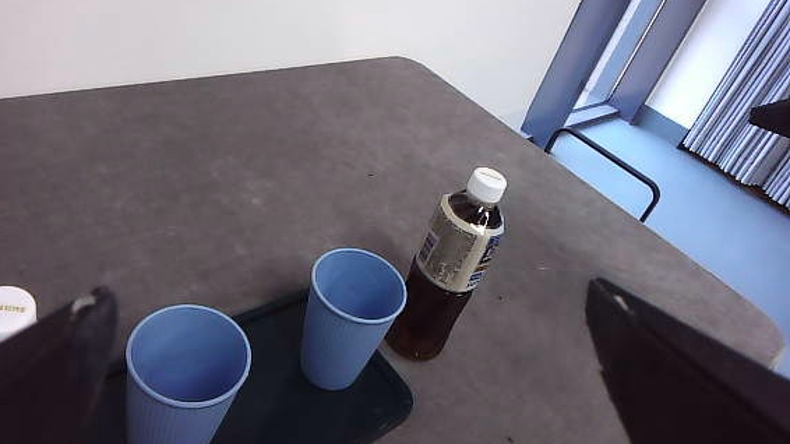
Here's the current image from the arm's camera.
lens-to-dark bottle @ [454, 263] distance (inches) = 22.5
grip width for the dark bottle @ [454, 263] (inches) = 2.5
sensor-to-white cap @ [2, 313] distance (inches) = 12.0
